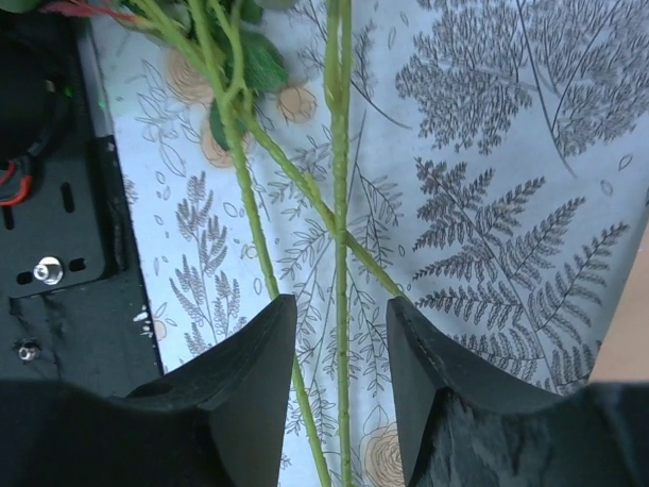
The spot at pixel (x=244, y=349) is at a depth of 9.7 centimeters.
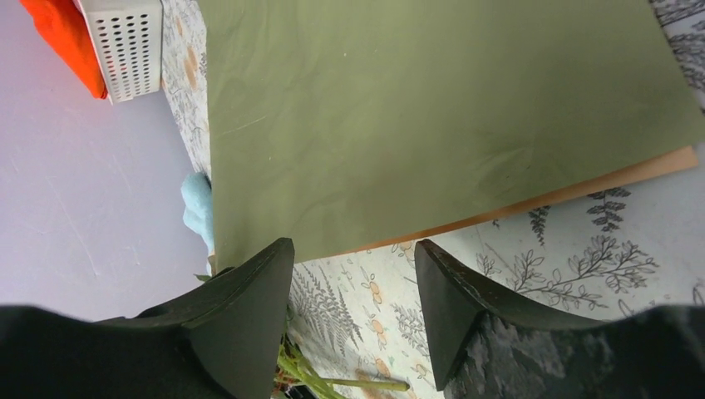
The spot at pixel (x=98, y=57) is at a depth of 46.8 centimeters.
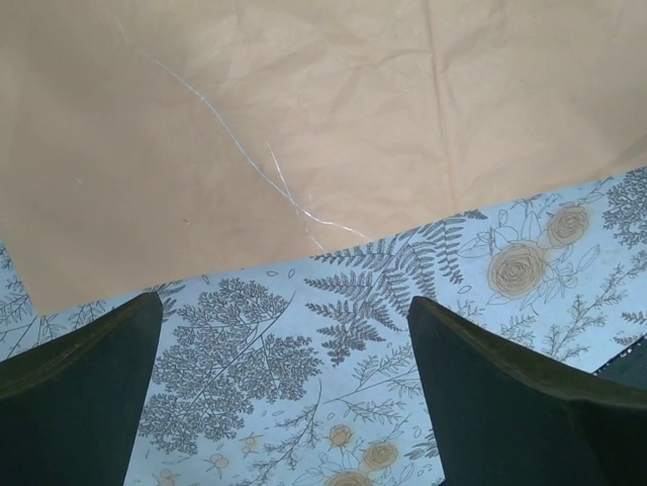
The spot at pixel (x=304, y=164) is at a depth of 24.6 centimeters.
